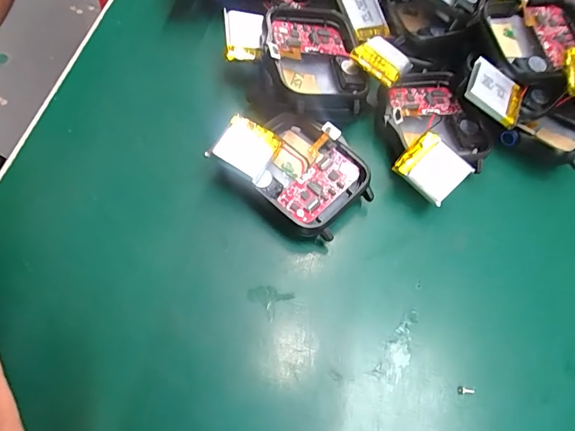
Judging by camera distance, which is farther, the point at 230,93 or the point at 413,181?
the point at 230,93

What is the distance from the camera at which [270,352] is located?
0.121 metres

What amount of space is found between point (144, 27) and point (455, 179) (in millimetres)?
149

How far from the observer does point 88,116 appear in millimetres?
157

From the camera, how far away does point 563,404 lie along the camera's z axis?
4.78 inches

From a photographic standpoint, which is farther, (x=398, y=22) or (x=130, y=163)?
(x=398, y=22)

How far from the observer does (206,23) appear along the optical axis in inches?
7.27

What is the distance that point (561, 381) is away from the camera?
0.408ft

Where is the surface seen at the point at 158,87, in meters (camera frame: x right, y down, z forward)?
(-0.055, -0.054, 0.169)

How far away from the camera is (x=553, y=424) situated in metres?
0.119

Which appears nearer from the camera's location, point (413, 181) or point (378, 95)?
point (413, 181)

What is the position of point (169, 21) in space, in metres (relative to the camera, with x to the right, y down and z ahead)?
(-0.054, -0.089, 0.183)

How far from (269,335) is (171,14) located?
0.495ft

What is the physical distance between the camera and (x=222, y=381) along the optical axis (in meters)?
0.117

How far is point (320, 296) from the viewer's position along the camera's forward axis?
5.17 inches

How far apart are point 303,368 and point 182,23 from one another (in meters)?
0.157

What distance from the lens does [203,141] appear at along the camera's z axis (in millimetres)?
155

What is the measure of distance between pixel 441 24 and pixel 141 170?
0.135 metres

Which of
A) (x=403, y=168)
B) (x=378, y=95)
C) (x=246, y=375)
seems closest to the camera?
(x=246, y=375)

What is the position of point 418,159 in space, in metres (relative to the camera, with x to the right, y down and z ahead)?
(0.046, -0.020, 0.140)

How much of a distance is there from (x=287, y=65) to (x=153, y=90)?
0.059 metres

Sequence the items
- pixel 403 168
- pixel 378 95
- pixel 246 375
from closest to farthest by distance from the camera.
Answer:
1. pixel 246 375
2. pixel 403 168
3. pixel 378 95
